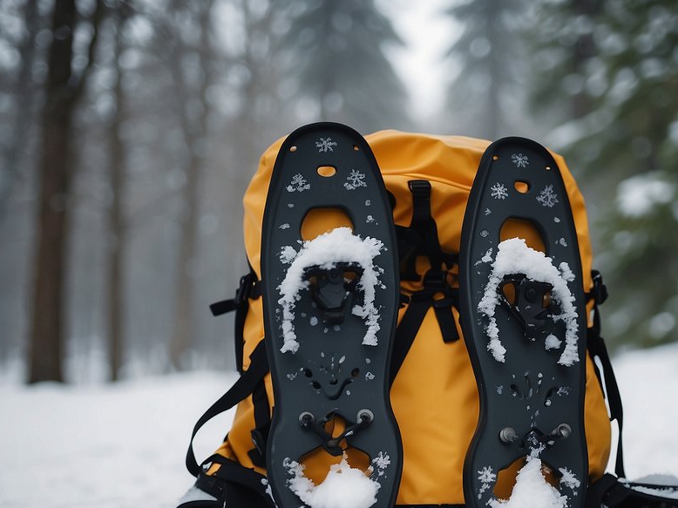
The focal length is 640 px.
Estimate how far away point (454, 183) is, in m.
0.826
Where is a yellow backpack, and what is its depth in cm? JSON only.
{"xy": [416, 367], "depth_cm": 77.0}
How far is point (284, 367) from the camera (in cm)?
74.4
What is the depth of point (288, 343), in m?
0.742
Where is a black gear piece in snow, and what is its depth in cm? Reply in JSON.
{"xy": [331, 350], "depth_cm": 75.1}
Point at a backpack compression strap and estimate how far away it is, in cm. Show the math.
Location: (429, 280)
Opposite edges: (393, 379), (425, 180)
Span in pixels = sqrt((425 - 393)^2 + (379 - 180)^2) = 202 px
True span: about 25.3 cm
Distance = focal length * true span / span in pixels = 640 * 25.3 / 202 = 80.2 cm
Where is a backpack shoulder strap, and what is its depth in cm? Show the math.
Location: (606, 364)
Opposite edges: (593, 271), (622, 476)
Span in pixels = sqrt((622 - 593)^2 + (476 - 271)^2) = 207 px
True span: about 27.3 cm
Distance = focal length * true span / span in pixels = 640 * 27.3 / 207 = 84.4 cm
